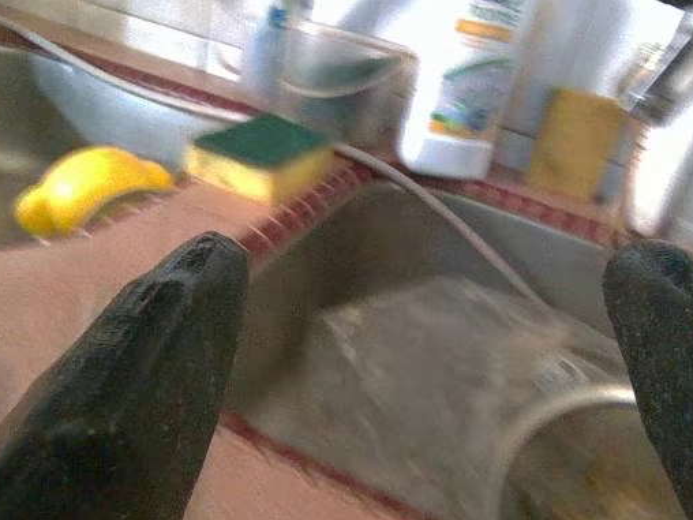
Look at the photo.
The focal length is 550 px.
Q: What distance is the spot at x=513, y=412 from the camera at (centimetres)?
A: 37.7
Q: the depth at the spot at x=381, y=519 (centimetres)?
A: 17.9
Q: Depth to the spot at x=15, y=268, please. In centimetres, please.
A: 25.8
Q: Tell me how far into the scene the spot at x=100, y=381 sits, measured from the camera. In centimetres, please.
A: 6.2
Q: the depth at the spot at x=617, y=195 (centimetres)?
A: 43.3
